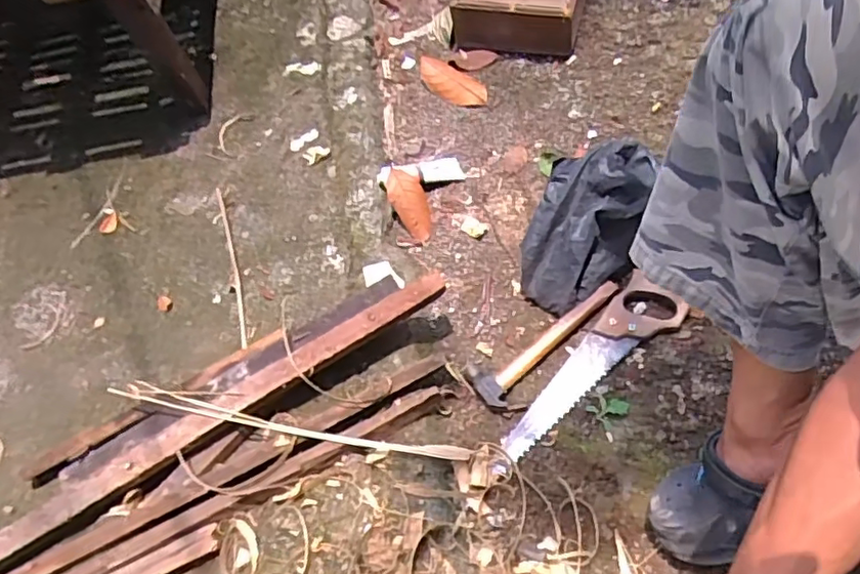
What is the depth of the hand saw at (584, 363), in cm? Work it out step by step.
Opposite edges: (657, 285), (503, 475)
Actual span parallel to the image plane ≈ 32.8 cm
Span in the image = √((657 − 503)² + (475 − 285)²) = 245 px
Focal length ≈ 620 px
Depth = focal length × actual span ÷ span in the image = 620 × 32.8 ÷ 245 = 83.0 cm
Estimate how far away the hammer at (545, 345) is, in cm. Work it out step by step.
Opposite edges: (470, 379), (619, 287)
Actual span parallel to the image plane ≈ 24.7 cm
Span in the image = √((619 − 470)² + (379 − 287)²) = 175 px
Depth = focal length × actual span ÷ span in the image = 620 × 24.7 ÷ 175 = 87.5 cm
